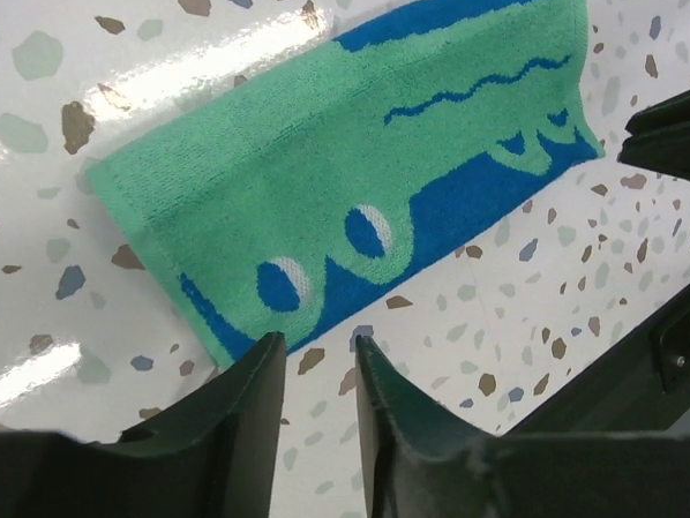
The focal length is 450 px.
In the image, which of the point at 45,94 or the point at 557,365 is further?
the point at 557,365

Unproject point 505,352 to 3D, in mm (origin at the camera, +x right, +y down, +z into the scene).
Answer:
(113, 66, 315)

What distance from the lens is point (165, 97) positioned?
19.5 centimetres

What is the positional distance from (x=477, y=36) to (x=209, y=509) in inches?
9.26

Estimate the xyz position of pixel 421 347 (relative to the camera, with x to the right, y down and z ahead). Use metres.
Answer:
(0.048, 0.056, 0.282)

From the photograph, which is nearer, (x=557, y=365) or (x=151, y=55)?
(x=151, y=55)

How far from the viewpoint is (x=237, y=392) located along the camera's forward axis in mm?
92

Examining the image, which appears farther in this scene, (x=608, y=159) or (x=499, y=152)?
(x=608, y=159)

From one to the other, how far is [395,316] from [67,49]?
0.204m

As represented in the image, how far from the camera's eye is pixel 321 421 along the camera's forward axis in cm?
25.9

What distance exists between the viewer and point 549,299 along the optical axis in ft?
1.067

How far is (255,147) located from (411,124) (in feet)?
0.282

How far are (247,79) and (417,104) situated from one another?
0.085 metres

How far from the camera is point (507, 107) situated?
0.254m

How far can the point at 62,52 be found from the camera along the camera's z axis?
177 millimetres

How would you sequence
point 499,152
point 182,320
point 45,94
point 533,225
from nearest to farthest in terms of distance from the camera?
point 45,94, point 182,320, point 499,152, point 533,225

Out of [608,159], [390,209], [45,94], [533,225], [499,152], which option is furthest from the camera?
[608,159]

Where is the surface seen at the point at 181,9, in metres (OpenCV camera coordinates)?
(-0.070, -0.106, 0.192)

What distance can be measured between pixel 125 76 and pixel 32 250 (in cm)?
8.2

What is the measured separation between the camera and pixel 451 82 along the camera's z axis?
0.762 feet

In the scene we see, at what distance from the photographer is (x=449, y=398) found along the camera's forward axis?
0.300 m

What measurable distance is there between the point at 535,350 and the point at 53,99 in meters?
0.325

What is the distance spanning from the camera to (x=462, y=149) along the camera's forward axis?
0.817 feet
